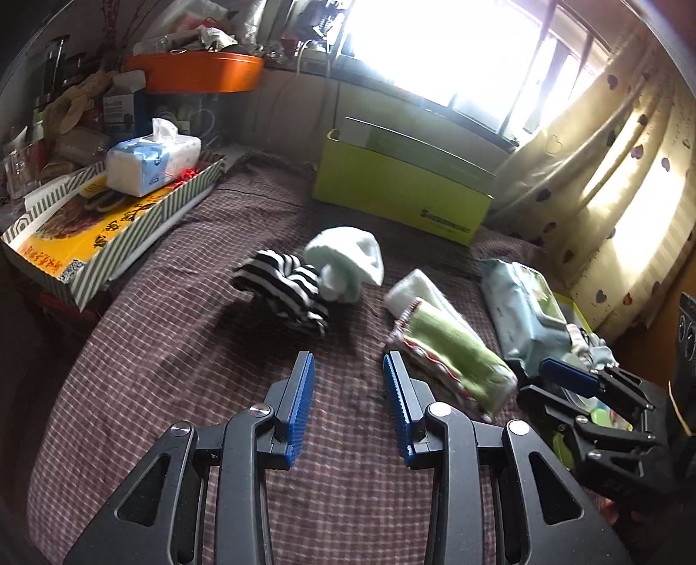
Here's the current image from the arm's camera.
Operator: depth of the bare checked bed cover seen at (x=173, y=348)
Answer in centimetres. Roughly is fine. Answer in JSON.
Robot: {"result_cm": 16}
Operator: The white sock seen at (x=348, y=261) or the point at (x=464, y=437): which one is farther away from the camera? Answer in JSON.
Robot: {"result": "white sock seen at (x=348, y=261)"}
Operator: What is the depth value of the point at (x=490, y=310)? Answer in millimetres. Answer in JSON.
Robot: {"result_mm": 302}
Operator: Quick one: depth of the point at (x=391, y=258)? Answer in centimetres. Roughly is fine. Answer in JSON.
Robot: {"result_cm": 32}
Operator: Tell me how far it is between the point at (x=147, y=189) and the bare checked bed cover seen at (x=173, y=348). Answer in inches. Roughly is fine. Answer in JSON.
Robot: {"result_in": 10}
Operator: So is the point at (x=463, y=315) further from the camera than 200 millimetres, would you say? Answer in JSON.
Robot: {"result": true}
